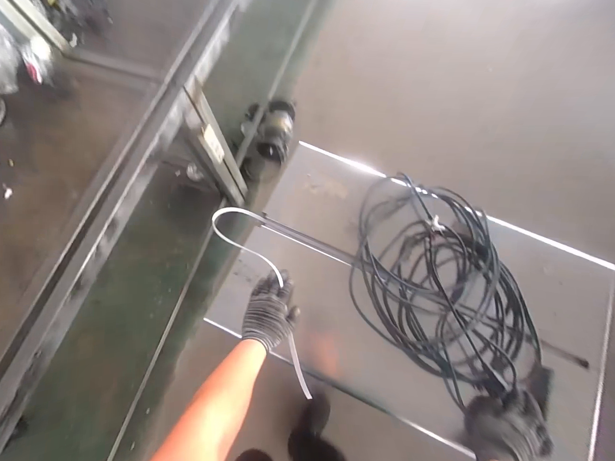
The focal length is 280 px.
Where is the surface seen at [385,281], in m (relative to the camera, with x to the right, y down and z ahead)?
(0.194, 0.126, 0.689)

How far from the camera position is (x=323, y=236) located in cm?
75.7

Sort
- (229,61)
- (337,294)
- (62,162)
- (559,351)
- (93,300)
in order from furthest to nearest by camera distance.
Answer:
(229,61) > (93,300) > (337,294) > (62,162) > (559,351)

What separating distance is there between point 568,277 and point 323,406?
100.8 centimetres

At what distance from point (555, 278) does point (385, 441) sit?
2.534 ft

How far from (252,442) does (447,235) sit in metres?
1.093

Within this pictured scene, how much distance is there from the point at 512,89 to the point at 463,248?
1.038 m

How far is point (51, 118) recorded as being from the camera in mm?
788

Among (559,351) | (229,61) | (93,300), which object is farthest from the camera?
(229,61)

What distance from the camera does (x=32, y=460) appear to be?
1.168 meters

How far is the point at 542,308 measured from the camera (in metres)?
0.861

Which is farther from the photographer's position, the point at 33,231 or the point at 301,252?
the point at 301,252

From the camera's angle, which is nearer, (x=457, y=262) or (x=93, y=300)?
(x=457, y=262)

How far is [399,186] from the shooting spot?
2.448 ft

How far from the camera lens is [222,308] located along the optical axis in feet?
2.228

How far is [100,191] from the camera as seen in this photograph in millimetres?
704

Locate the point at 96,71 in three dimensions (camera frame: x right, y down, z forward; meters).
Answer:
(-0.631, -0.475, 0.827)

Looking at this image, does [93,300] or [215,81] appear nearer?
[93,300]

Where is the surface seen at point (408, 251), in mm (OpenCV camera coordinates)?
(257, 53, 708)

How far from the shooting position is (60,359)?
4.235ft

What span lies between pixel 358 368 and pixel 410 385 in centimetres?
24.1

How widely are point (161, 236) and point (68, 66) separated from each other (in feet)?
2.795

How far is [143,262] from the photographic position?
143.1 cm
